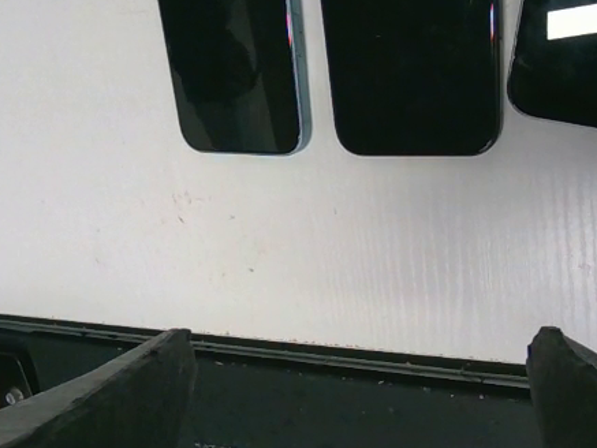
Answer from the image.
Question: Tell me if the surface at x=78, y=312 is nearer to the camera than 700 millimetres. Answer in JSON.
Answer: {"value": true}

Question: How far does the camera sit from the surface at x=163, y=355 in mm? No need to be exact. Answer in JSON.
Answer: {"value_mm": 128}

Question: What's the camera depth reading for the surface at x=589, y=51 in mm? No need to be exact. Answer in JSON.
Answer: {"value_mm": 197}

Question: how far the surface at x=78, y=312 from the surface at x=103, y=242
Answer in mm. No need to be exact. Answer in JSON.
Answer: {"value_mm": 67}

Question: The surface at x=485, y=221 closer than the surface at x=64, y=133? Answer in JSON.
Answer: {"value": true}

